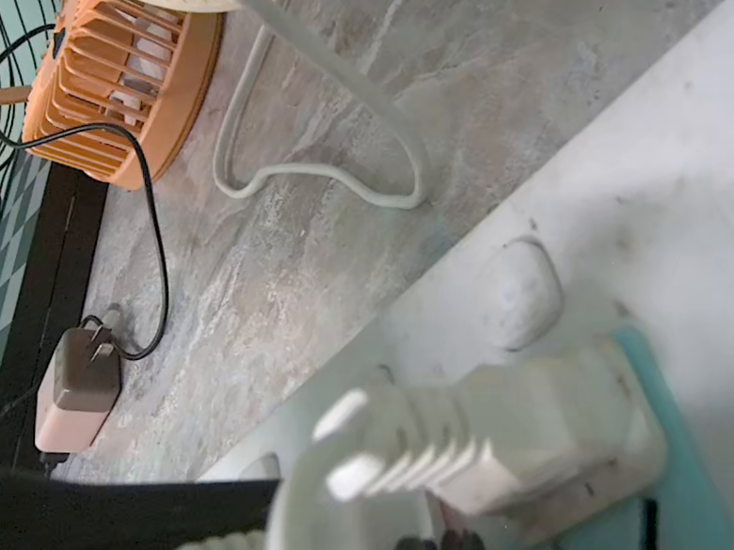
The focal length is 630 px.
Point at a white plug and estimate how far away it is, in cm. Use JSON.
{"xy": [565, 446], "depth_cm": 9.4}
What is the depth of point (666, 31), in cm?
14.1
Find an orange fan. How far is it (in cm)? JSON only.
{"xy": [132, 66], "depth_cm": 34.5}
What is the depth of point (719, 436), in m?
0.090
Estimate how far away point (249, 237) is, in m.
0.271
